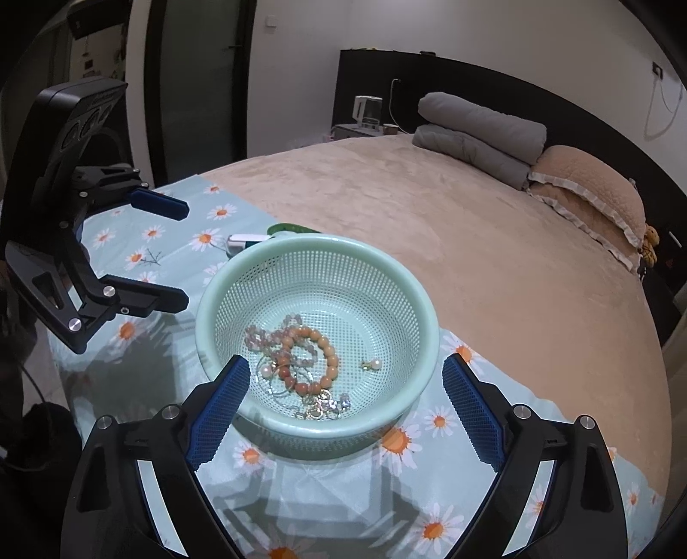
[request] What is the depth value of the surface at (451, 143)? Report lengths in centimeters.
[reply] 103.5 cm
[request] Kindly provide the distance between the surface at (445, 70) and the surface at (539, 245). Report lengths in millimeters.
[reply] 1391 mm
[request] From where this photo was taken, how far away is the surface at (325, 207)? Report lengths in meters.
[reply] 0.516 m
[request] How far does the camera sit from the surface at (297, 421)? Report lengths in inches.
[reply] 6.0 in
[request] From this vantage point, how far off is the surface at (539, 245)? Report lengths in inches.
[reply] 21.5 in
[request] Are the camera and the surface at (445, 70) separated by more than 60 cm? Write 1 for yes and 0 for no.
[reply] 1
